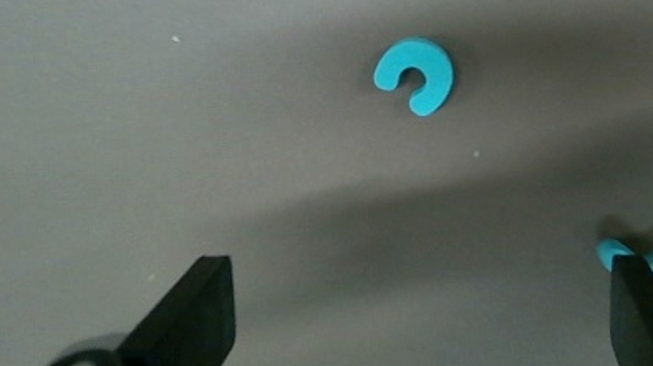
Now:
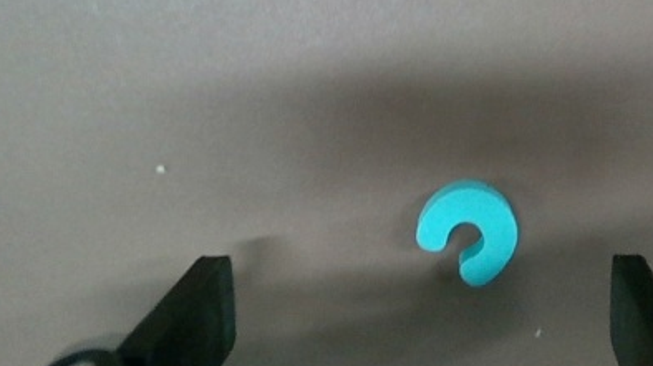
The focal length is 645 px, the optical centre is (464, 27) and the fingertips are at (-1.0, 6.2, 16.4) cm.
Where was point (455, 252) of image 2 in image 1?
[406, 92]
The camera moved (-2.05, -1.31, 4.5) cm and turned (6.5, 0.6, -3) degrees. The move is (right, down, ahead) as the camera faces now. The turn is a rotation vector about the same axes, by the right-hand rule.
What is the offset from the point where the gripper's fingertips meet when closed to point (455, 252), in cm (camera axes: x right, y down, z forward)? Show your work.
In image 1: (406, 92)
Lens distortion: small
Corrected for the turn = (406, 92) rotated by (-6.5, -0.6, 3) degrees = (393, 164)
Parallax in y = 164 - 252 = -88 px
Pixels from centre = 164 - 27 = 137 px
Depth = (focal length * move down - pixels from centre * move ahead) / parallax = (645 * (-1.31) - 137 * 4.5) / (-88) = (-844.95 - 616.5) / (-88) = -1461.45 / (-88) = 16.6 cm
Right of the camera = (x - centre x) * depth / focal length = (455 - 464) * 16.6 / 645 = -0.2 cm
Down from the camera = (y - centre y) * depth / focal length = (252 - 27) * 16.6 / 645 = 5.8 cm
From the fingertips = (right, down, depth) - fingertips = (-0.2, 5.8, 16.6) - (-1.0, 6.2, 16.4) = (0.8, -0.4, 0.2) cm
Between the fingers? yes
